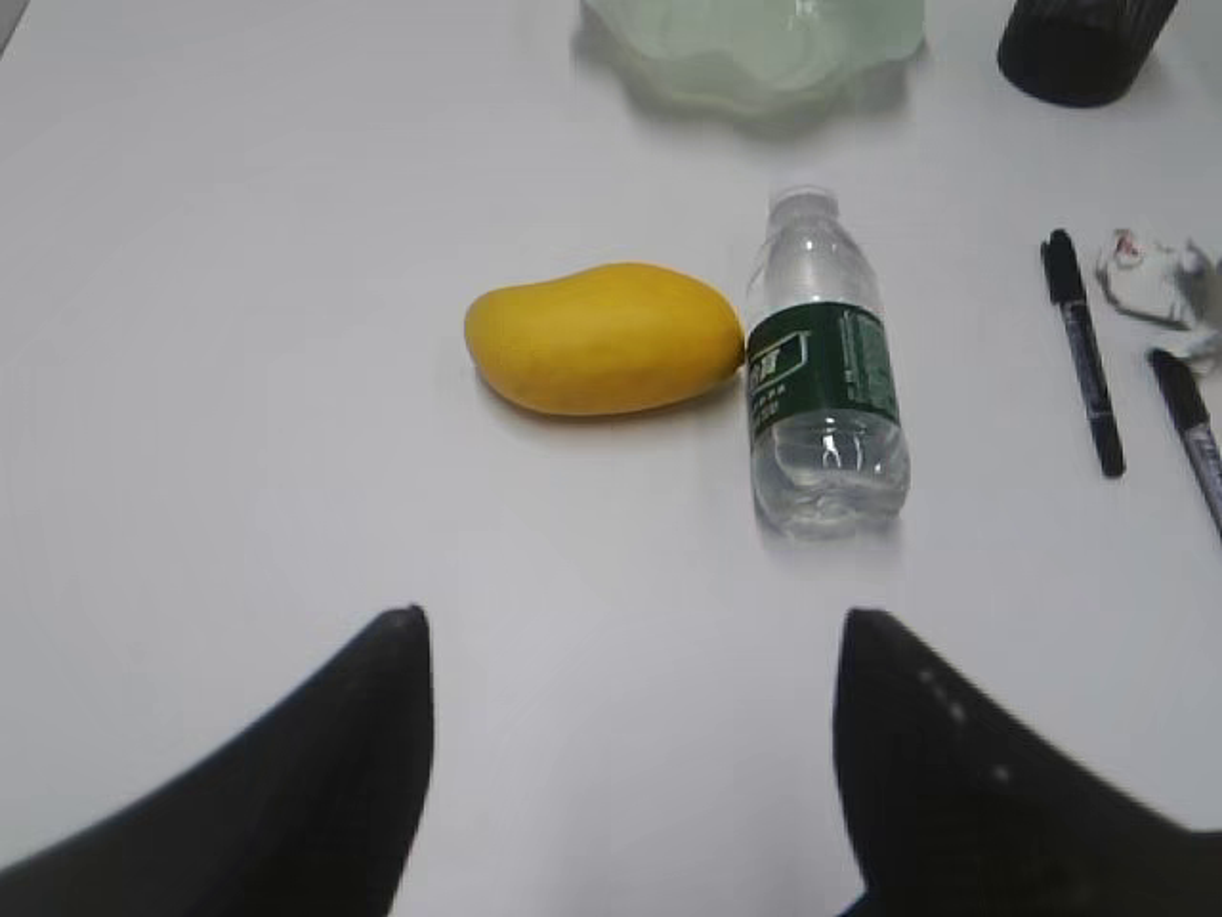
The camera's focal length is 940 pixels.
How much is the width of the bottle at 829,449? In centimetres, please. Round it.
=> Around 5cm, I'd say.
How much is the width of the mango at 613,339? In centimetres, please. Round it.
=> Around 6cm, I'd say.
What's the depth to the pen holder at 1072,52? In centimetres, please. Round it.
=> It's about 53cm away.
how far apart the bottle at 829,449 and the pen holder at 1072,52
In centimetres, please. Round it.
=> It comes to 33cm.
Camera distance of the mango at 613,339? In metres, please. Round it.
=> Approximately 0.38m.
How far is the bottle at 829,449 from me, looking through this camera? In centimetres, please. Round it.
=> Looks like 35cm.
